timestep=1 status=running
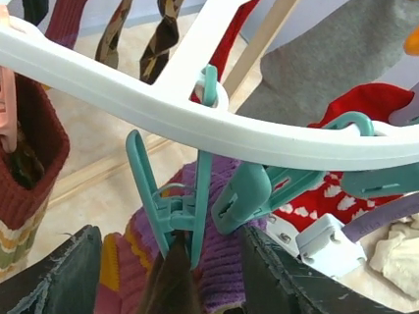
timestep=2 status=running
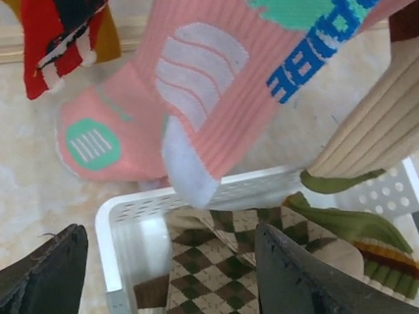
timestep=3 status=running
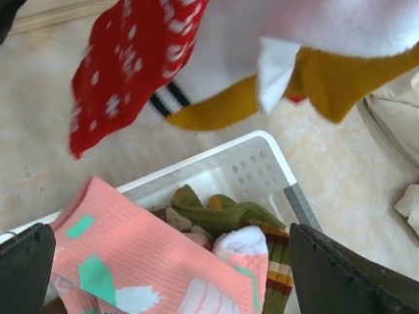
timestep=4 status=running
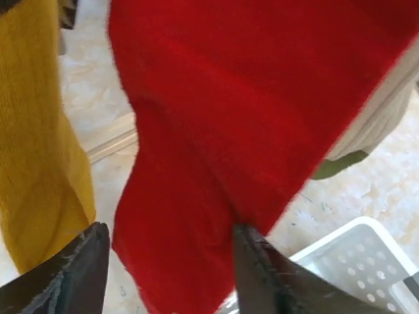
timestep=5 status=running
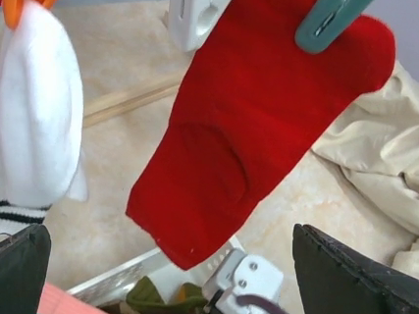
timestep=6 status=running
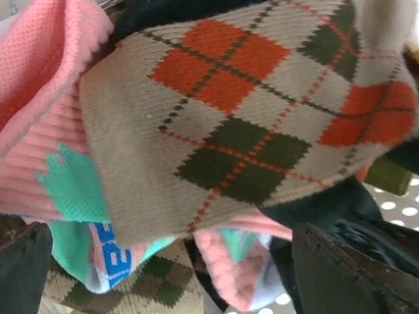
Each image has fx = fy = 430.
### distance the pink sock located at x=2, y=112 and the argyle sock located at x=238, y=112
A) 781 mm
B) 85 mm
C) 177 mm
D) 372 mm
B)

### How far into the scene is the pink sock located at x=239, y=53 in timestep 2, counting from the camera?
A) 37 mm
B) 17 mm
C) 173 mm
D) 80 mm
C)

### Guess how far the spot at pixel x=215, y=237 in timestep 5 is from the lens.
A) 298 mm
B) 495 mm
A)

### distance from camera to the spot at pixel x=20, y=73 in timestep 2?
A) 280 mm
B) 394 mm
B)

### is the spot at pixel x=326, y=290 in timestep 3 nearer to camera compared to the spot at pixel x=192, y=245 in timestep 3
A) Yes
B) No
A)

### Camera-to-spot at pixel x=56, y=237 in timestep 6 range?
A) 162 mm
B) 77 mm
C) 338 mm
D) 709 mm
A)

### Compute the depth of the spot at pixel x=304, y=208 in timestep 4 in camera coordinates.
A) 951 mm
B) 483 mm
B)

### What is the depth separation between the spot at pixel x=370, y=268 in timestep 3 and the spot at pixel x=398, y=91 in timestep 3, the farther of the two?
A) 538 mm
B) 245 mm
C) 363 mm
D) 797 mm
A)

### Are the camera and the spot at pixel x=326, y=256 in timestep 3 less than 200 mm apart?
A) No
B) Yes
B)

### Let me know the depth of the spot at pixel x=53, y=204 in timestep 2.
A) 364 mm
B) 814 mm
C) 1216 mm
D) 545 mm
A)

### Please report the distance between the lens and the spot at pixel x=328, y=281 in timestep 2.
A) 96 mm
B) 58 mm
A)

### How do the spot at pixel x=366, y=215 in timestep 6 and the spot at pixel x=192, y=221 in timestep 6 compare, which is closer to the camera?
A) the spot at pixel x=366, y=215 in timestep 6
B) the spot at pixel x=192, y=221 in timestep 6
B)

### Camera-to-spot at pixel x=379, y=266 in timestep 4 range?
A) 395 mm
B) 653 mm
A)

